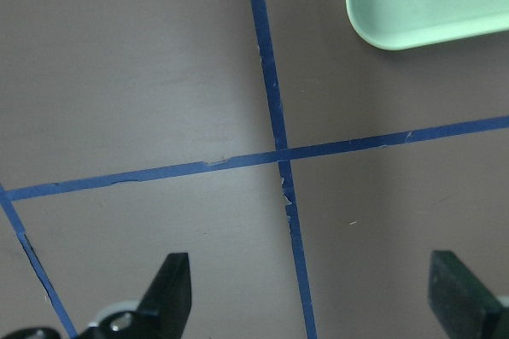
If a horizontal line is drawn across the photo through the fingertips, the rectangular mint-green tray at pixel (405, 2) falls above it.
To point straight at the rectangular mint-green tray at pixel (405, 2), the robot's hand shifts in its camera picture up.
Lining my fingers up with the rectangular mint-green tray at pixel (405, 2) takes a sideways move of 7.0 cm right.
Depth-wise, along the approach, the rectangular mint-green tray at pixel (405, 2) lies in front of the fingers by 14.0 cm.
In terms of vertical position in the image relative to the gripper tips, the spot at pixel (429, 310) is further down.
